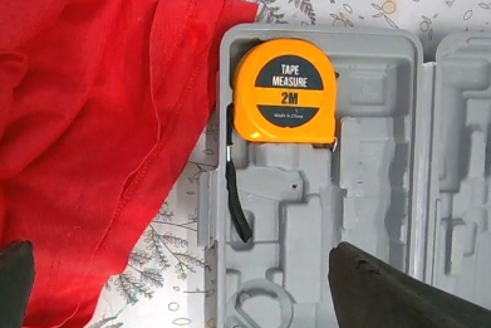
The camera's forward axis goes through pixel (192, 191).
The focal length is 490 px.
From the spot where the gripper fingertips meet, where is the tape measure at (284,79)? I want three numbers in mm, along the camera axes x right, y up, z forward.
56, 80, 122
